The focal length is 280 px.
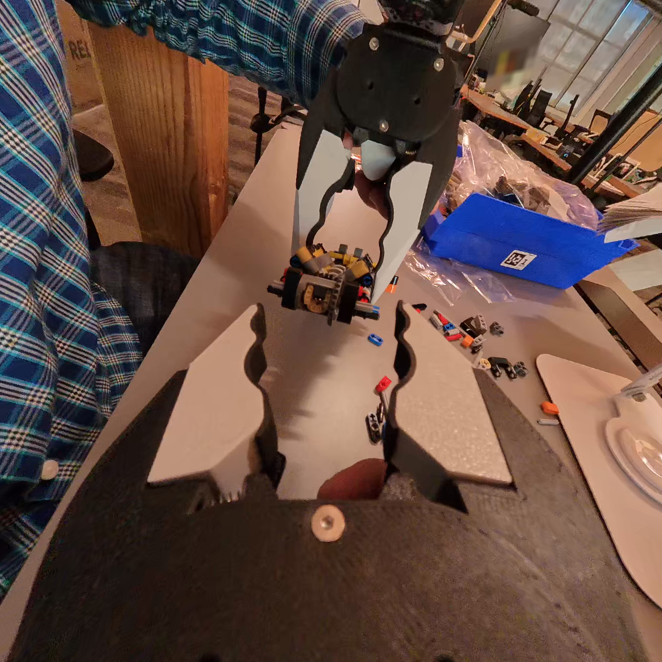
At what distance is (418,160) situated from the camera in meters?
0.18

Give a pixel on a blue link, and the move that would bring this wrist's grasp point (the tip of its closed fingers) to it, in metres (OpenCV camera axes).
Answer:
(374,338), offset (0.043, 0.022, 0.123)

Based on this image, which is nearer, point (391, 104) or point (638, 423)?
point (391, 104)

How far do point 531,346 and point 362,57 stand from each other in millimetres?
349

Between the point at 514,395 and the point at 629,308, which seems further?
the point at 629,308

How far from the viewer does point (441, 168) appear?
18.2 cm

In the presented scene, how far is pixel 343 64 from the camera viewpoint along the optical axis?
16.8 cm

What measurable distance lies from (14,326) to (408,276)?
1.169 feet

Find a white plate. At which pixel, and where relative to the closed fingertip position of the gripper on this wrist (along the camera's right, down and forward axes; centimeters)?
(637, 458), offset (28.7, 13.5, 10.8)

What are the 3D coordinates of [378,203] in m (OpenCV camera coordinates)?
(0.040, -0.109, 0.239)

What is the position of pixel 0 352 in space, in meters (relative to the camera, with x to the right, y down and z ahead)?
(-0.147, 0.010, 0.123)

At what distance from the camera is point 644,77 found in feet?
15.91

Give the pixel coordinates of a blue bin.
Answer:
(520, 240)

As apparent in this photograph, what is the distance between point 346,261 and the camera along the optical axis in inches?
10.54

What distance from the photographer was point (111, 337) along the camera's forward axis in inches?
10.58

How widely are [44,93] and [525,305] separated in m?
0.52

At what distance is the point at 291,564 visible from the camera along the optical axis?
44mm

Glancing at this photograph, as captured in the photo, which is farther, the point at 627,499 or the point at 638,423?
the point at 638,423

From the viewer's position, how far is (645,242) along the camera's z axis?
266.6 centimetres

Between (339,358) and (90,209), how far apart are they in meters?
1.69
